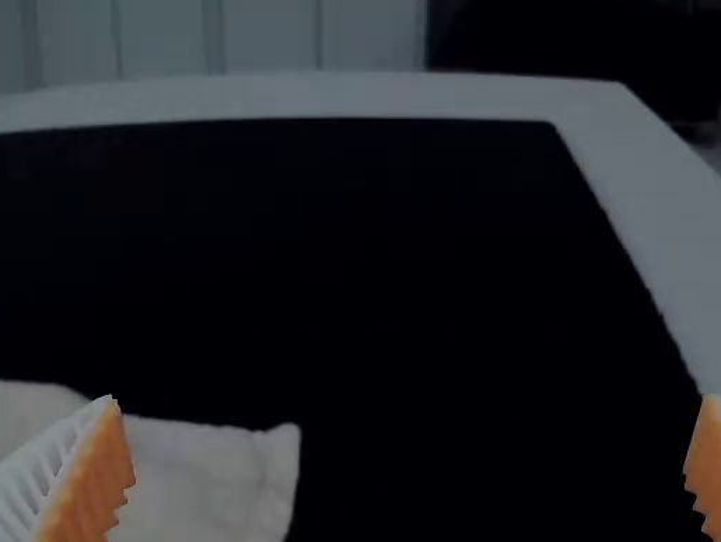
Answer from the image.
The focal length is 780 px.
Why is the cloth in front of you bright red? The cloth isn't red; it's whitish.
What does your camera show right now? I see a black surface with a pale grey or white border, a whitish cloth lying at the lower left, and my orange and white gripper fingers at the bottom edges.
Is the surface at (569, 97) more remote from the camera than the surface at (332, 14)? No.
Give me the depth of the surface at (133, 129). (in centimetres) 84.4
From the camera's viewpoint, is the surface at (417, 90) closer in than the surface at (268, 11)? Yes.
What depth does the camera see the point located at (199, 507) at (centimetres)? 34.2
